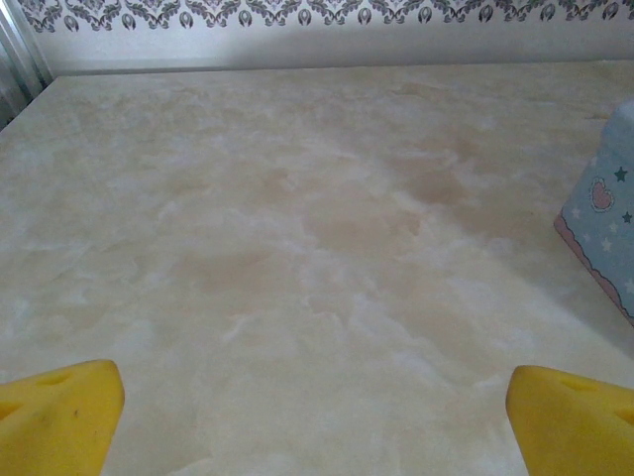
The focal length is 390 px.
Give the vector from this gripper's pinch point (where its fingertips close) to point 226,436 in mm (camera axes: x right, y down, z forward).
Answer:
(-37, 46, 64)

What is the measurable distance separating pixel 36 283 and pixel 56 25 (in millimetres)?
315

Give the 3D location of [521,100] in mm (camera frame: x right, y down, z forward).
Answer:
(185, -122, 342)

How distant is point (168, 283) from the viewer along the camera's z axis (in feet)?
0.70

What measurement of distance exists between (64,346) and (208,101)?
0.813ft

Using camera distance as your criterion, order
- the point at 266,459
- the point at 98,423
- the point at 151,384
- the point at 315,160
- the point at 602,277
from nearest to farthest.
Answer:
the point at 98,423
the point at 266,459
the point at 151,384
the point at 602,277
the point at 315,160

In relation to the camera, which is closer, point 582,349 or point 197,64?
point 582,349

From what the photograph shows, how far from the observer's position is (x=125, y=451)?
154mm

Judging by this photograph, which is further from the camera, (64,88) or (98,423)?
(64,88)

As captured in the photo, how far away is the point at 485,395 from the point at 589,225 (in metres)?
0.11

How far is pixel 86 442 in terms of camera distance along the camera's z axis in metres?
0.08

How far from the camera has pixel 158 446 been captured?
15.5cm

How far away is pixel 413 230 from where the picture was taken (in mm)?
235

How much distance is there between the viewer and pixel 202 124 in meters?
0.33

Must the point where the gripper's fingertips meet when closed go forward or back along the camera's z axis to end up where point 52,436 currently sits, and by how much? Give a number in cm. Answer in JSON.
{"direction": "back", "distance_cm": 2.3}

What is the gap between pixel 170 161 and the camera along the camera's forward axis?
0.29 meters

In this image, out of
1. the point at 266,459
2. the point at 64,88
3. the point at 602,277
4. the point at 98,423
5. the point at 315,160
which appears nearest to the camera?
the point at 98,423

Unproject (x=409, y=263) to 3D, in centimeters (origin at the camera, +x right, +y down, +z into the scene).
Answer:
(5.4, 1.4, 21.7)

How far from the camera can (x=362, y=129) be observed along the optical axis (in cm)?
31.7

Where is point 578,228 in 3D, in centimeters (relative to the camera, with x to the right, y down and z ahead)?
(14.8, -0.5, 21.4)

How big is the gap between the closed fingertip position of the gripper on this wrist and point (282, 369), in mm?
88

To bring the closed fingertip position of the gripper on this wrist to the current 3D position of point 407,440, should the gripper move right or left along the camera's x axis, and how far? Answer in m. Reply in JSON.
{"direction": "right", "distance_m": 0.036}

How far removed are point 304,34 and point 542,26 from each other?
23.6cm

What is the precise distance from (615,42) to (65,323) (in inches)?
21.06

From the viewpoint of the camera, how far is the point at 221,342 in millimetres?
186

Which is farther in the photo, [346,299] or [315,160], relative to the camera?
[315,160]

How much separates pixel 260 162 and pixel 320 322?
14.4 centimetres
